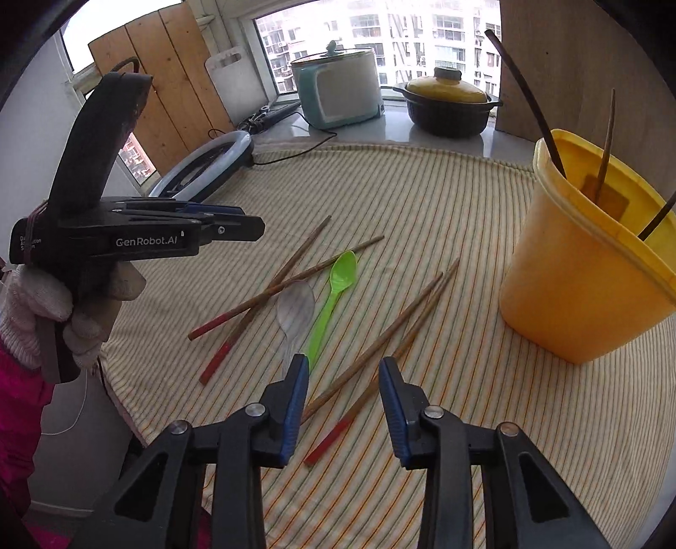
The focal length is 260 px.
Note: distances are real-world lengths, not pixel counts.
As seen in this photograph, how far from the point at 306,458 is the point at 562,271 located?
0.686 ft

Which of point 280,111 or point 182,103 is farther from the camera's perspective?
point 280,111

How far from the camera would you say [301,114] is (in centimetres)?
51.1

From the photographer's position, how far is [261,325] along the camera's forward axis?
0.232 meters

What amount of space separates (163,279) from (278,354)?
0.698 feet

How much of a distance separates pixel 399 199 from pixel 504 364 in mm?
210

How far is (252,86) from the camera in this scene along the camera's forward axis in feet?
1.717

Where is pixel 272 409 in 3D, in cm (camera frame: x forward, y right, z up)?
(7.8, -2.3, -3.8)

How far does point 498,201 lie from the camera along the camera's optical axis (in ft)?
0.860

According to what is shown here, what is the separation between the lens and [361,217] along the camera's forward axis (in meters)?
0.280

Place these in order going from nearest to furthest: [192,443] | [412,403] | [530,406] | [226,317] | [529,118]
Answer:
[192,443]
[412,403]
[530,406]
[226,317]
[529,118]

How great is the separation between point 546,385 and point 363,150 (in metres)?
0.382

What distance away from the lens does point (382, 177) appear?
314 millimetres

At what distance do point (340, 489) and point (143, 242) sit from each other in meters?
0.199

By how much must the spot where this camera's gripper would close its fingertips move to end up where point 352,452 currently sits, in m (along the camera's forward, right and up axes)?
(0.035, 0.008, -0.079)

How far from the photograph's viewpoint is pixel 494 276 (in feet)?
0.708

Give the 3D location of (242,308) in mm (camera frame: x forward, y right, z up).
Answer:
(233, -92, -14)

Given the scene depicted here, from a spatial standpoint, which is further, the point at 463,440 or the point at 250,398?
the point at 250,398

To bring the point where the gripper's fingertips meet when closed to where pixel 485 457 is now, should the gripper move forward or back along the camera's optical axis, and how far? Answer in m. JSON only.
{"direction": "back", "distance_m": 0.067}

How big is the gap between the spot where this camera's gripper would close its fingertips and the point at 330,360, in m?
0.078

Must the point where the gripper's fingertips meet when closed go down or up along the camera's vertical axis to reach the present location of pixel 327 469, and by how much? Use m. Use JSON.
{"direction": "down", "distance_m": 0.093}

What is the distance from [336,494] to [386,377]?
0.124 m

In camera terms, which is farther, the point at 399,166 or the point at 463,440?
the point at 399,166

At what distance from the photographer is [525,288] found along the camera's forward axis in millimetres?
148

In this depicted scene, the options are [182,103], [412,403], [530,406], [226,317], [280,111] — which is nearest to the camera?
[412,403]

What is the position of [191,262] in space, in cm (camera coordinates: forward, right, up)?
(29.7, -19.4, 4.1)

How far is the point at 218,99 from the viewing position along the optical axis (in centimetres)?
46.0
